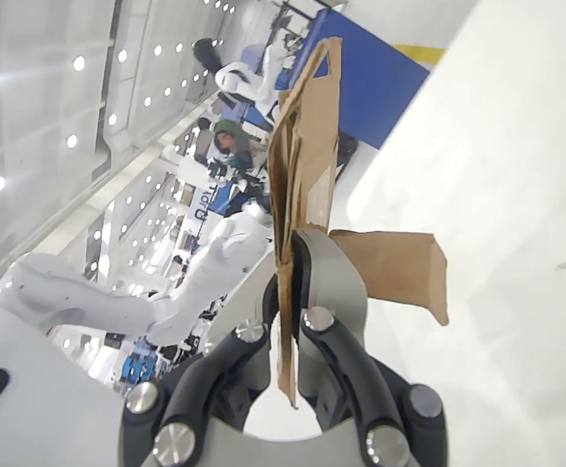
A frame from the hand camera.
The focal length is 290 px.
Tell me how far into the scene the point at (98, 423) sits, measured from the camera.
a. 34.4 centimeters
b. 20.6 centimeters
a.
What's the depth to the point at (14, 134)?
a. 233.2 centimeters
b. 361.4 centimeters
b.
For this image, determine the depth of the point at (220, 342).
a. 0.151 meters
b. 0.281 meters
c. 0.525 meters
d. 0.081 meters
d.
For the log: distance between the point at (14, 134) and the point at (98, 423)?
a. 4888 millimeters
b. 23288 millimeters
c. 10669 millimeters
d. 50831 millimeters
a.
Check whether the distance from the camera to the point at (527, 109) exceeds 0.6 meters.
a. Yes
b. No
b.
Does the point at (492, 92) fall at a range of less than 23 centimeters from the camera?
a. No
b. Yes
a.
